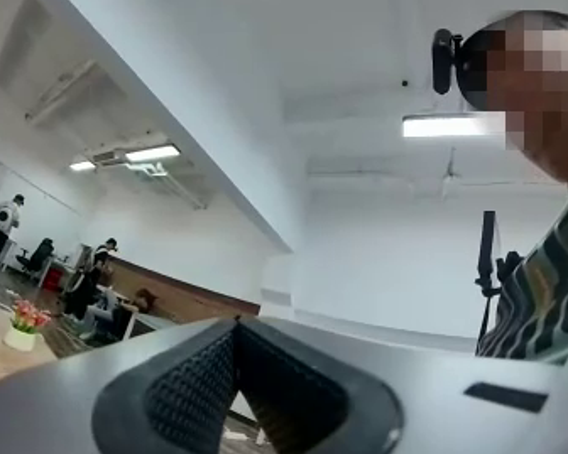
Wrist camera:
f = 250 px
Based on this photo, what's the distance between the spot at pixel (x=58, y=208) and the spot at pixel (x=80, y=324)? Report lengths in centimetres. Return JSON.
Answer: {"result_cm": 339.5}
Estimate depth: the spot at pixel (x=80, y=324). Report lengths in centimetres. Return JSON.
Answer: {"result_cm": 324.8}
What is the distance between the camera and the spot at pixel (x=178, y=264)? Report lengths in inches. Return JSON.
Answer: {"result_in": 161.7}
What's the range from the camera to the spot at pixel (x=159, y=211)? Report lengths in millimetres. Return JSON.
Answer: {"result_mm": 4775}
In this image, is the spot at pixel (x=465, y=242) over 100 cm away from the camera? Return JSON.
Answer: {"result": true}
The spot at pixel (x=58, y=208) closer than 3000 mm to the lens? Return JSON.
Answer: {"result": false}
